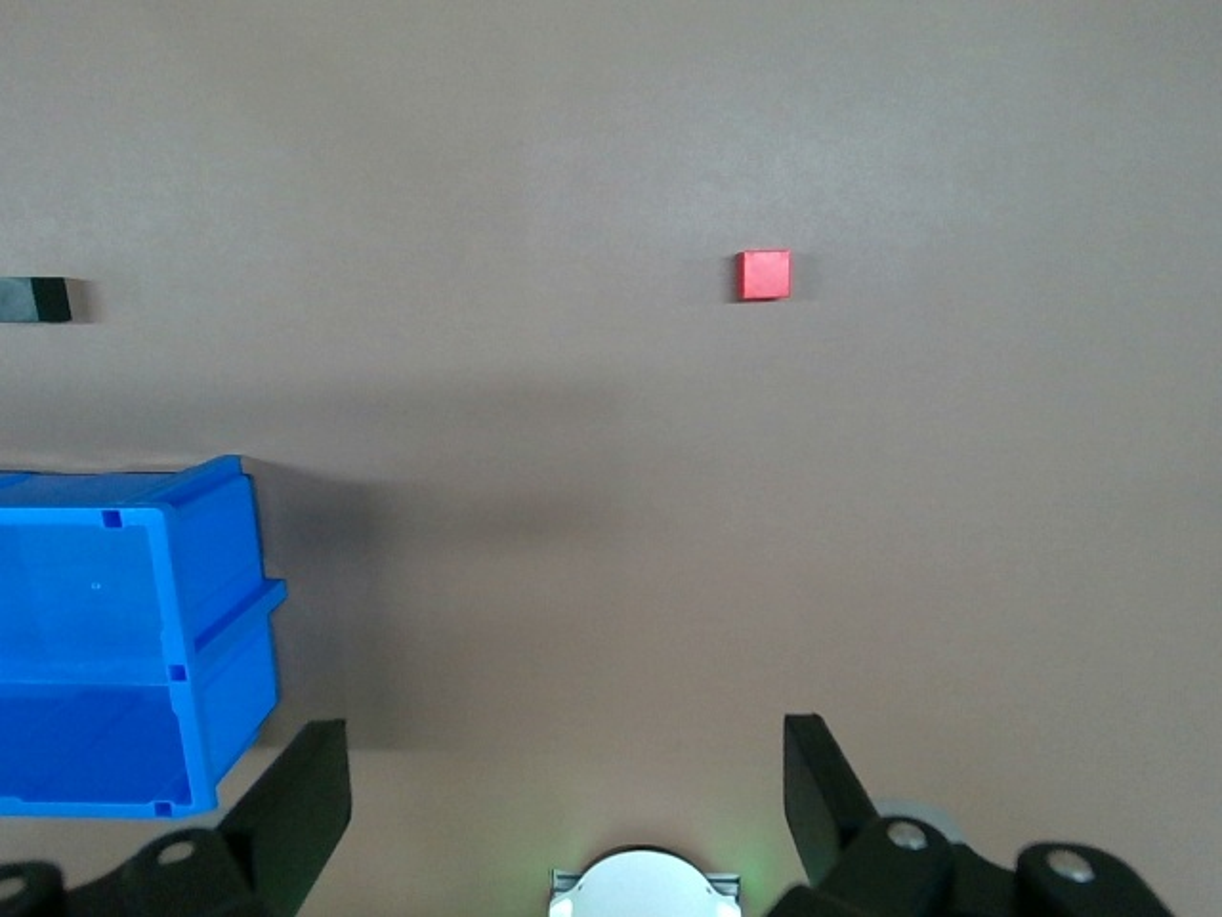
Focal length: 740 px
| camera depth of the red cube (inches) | 22 |
